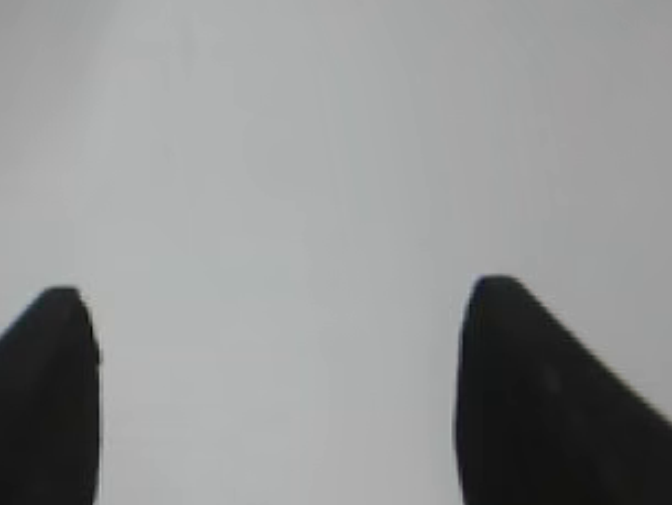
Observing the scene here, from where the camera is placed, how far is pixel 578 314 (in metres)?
0.37

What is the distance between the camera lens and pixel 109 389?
0.35 metres

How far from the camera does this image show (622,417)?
0.299ft

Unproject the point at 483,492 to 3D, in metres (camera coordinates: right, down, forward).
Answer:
(0.015, 0.025, 0.115)

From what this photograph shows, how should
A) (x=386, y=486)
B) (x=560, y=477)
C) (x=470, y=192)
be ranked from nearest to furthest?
(x=560, y=477) → (x=386, y=486) → (x=470, y=192)

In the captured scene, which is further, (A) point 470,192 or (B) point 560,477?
(A) point 470,192

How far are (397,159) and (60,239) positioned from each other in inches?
4.89

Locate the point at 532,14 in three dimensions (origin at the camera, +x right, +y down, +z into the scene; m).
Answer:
(0.079, -0.096, 0.433)

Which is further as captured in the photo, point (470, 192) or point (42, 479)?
point (470, 192)

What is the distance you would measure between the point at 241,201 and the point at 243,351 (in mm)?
58

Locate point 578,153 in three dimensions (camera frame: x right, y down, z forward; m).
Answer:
(0.089, -0.037, 0.400)

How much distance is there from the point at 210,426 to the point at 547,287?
12.2 centimetres

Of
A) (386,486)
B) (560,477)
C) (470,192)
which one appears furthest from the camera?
(470,192)

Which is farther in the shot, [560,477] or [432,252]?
[432,252]

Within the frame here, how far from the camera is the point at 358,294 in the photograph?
369 mm

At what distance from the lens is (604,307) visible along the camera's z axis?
14.56 inches

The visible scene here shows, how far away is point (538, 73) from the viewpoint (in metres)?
0.42

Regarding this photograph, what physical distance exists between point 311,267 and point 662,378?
11.9cm

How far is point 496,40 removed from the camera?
0.42 metres

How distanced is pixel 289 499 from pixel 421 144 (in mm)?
139

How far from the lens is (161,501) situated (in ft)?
1.09

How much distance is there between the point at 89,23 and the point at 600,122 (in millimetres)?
203

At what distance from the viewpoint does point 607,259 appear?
37.9 centimetres
